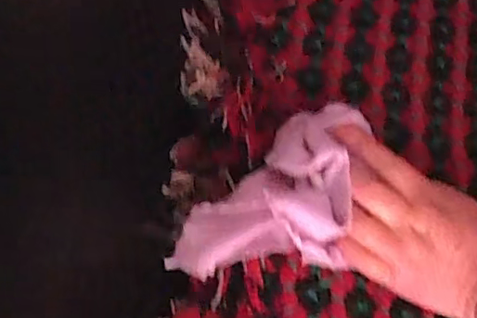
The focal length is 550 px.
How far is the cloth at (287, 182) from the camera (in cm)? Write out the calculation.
Opposite edges: (165, 264), (347, 264)
Actual span ≈ 13.5 cm
Span in pixels = 347 - 165 = 182 px
Distance from the camera = focal length × actual span / span in pixels = 550 × 13.5 / 182 = 40.8 cm
